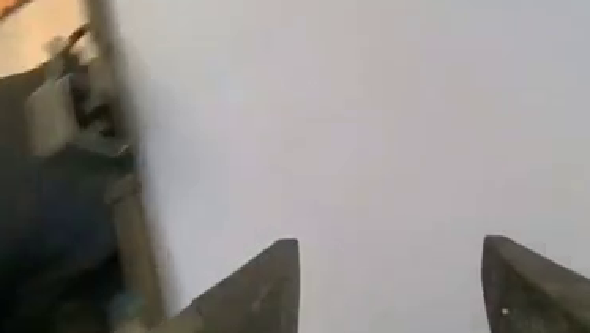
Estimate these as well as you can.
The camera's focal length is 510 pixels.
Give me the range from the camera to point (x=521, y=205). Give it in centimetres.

Depth: 22.2 centimetres.

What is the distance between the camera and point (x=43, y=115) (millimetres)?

It's about 318 millimetres away.

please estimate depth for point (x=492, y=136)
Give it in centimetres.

The depth is 23.4 centimetres.

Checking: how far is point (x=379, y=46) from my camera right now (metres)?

Point (x=379, y=46) sits about 0.272 metres away.

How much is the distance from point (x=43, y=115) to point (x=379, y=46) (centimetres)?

That's roughly 20.1 centimetres.

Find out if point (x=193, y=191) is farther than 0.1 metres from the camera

Yes

